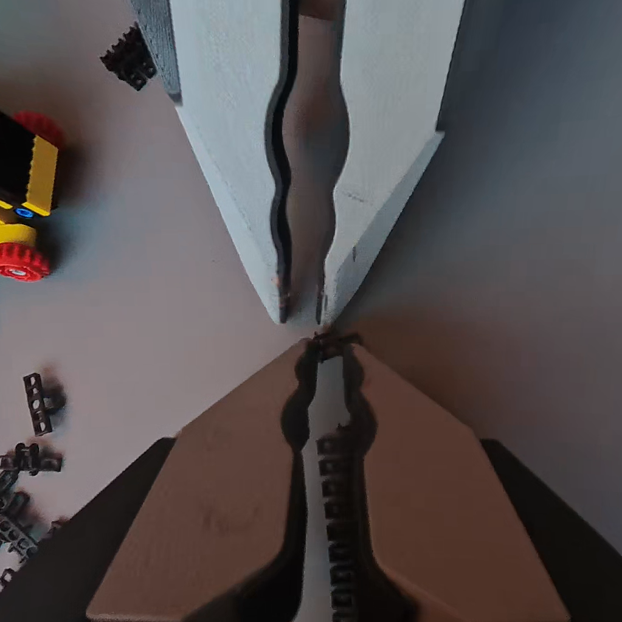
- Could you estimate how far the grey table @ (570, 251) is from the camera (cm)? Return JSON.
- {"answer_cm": 15.6}
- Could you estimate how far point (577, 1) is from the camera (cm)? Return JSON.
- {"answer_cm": 18.5}
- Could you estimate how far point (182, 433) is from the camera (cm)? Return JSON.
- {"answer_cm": 9.5}
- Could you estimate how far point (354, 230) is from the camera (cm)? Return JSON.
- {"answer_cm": 13.4}
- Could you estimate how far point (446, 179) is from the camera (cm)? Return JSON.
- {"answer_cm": 17.1}
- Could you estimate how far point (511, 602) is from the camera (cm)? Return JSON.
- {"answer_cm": 5.9}
